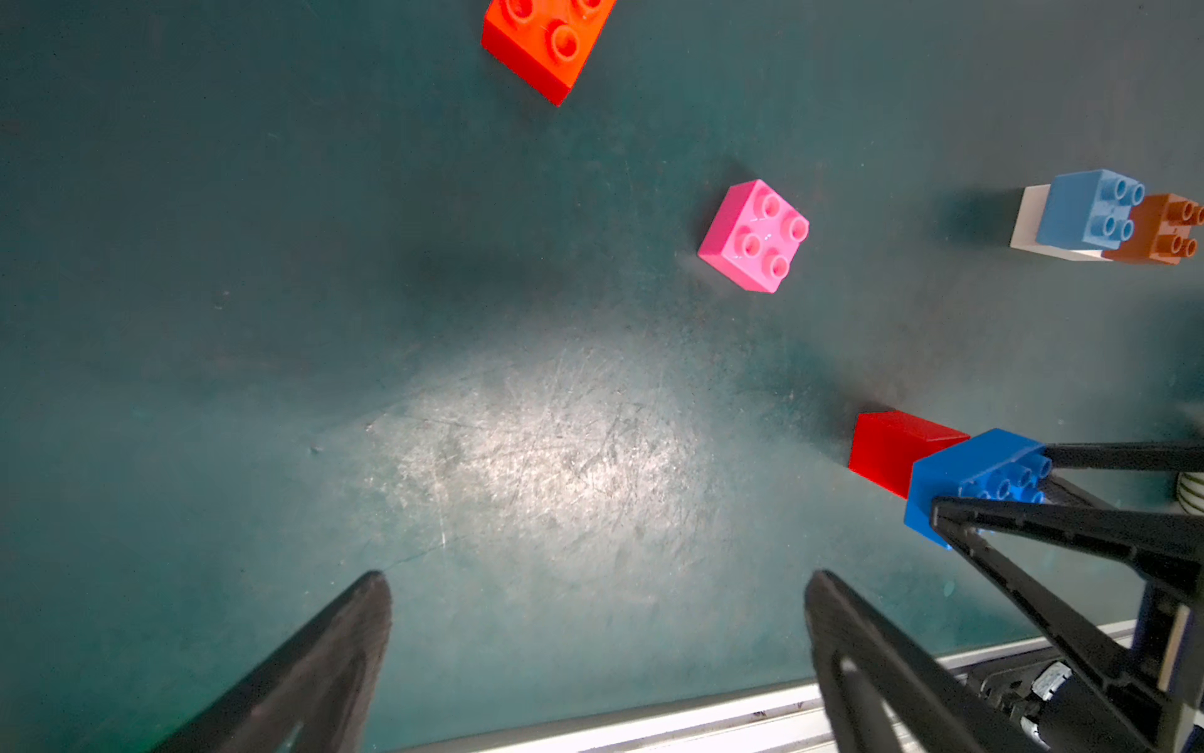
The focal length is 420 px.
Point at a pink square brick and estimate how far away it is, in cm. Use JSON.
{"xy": [759, 231], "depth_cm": 16.8}
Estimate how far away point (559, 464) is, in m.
0.18
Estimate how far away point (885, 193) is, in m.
0.20
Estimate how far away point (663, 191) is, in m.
0.17
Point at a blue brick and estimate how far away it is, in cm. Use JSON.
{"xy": [997, 466], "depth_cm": 17.6}
